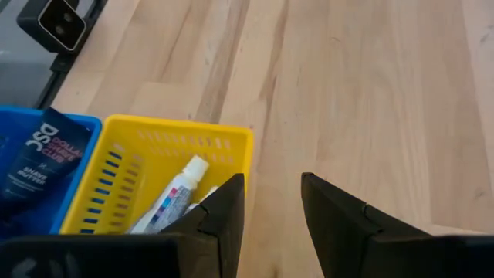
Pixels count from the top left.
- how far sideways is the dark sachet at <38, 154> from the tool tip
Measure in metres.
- The left/right displacement of the dark sachet at <38, 154> relative to the tool tip is 0.17 meters left.
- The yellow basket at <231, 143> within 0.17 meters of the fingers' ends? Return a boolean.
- True
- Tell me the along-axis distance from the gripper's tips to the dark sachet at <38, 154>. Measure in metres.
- The approach depth from the fingertips to the dark sachet at <38, 154> is about 0.08 meters.
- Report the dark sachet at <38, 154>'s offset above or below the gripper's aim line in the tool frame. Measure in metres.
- The up/down move of the end effector in its own frame that lines it up with the dark sachet at <38, 154> is 0.02 meters down.
